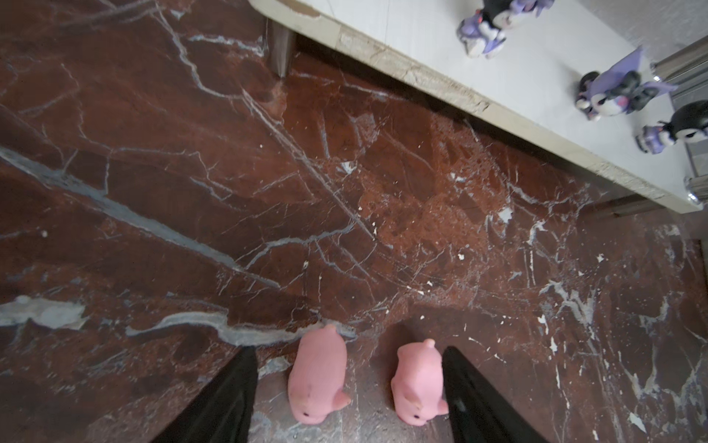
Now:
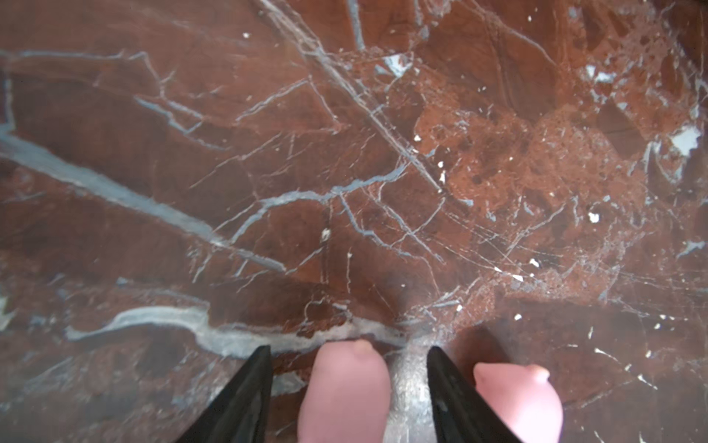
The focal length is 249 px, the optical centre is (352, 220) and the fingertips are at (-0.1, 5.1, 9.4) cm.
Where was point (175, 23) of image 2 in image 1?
[218, 136]
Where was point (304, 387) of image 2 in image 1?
[290, 367]
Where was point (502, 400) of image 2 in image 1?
[410, 361]
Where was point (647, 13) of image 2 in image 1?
[479, 147]
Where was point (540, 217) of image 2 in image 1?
[431, 256]
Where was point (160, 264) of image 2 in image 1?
[197, 283]
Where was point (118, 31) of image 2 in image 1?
[183, 139]
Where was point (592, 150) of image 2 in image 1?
[457, 218]
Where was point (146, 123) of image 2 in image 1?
[196, 193]
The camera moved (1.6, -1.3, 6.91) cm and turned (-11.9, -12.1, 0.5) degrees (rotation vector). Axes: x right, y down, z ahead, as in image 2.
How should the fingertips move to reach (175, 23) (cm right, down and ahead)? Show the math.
Same point in image 1: (218, 136)
Lens distortion: small
With the camera's turn undone = (218, 136) rotated by (11.9, 12.1, -0.5) degrees = (270, 85)
Disparity in x = 270 - 175 = 95 px
Pixels from centre = 270 - 352 = -82 px
Depth = (focal length * move right - pixels from centre * move ahead) / disparity = (249 * 1.6 - (-82) * 6.91) / 95 = (398.4 - (-566.62)) / 95 = 965.02 / 95 = 10.2 cm
Right of the camera ~ -7.3 cm
Down from the camera ~ -7.6 cm
Offset = (right, down, depth) - fingertips = (-7.3, -7.6, 10.2) - (-0.1, 5.1, 9.4) = (-7.2, -12.7, 0.8) cm
Between the fingers? no
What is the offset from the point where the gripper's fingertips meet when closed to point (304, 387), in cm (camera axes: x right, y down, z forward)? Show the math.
Same point in image 1: (290, 367)
Lens distortion: small
With the camera's turn undone = (290, 367) rotated by (11.9, 12.1, -0.5) degrees = (348, 301)
Disparity in y = 301 - 387 = -86 px
Pixels from centre = 301 - 220 = 81 px
Depth = (focal length * move down - pixels from centre * move ahead) / disparity = (249 * (-1.3) - 81 * 6.91) / (-86) = (-323.7 - 559.71) / (-86) = -883.41 / (-86) = 10.3 cm
Right of the camera ~ -2.0 cm
Down from the camera ~ 6.5 cm
Offset = (right, down, depth) - fingertips = (-2.0, 6.5, 10.3) - (-0.1, 5.1, 9.4) = (-1.9, 1.4, 0.9) cm
Between the fingers? maybe
